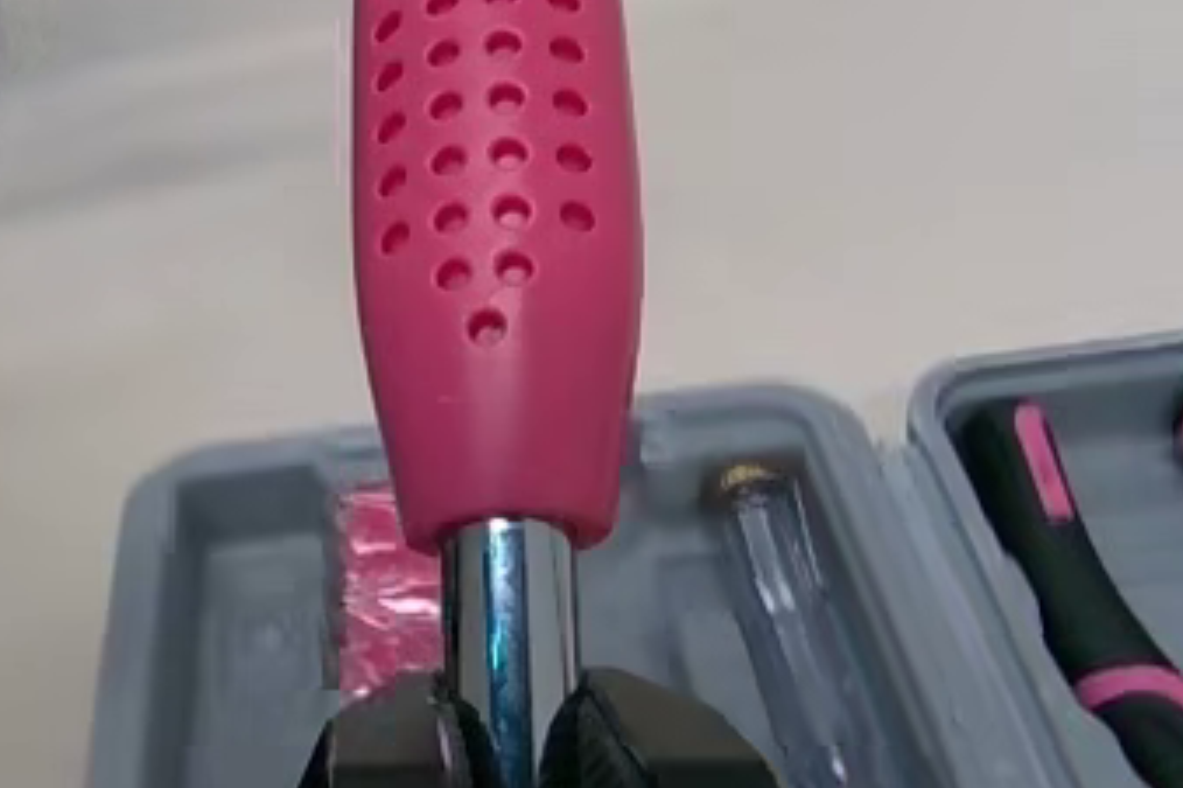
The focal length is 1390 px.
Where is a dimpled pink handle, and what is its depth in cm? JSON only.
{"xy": [502, 243], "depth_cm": 10.2}
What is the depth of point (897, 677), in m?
0.186
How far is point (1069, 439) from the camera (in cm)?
22.5
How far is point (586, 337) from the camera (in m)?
0.102
